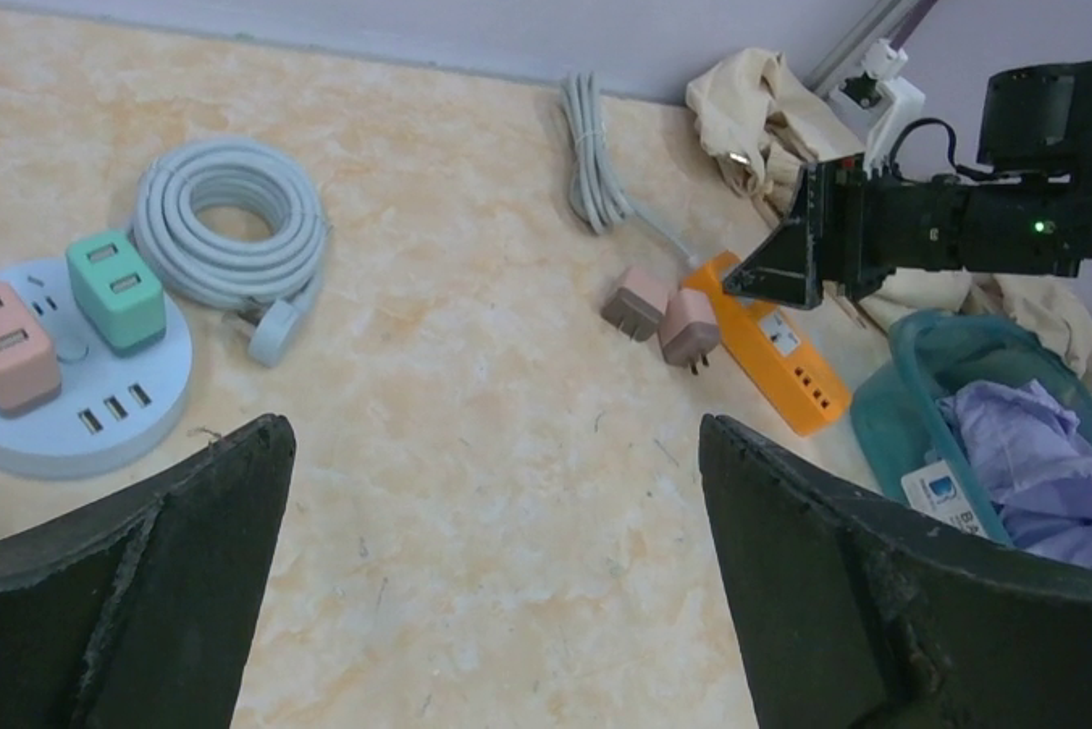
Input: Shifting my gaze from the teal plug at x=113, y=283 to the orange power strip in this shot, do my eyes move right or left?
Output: Right.
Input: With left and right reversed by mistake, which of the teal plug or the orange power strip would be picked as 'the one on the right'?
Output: The teal plug.
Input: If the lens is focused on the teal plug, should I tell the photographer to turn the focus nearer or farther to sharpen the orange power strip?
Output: Farther.
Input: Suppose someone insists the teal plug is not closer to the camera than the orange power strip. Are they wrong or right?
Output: Wrong.
